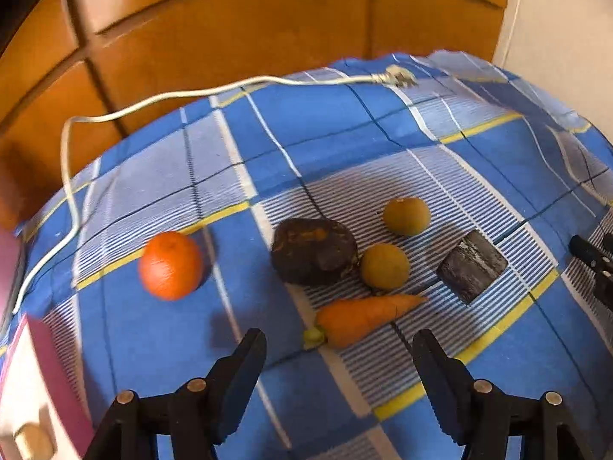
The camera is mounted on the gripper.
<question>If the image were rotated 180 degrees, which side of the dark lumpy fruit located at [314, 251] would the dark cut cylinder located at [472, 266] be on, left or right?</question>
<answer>Left.</answer>
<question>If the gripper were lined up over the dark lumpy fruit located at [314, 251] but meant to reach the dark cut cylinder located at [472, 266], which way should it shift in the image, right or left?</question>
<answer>Right.</answer>
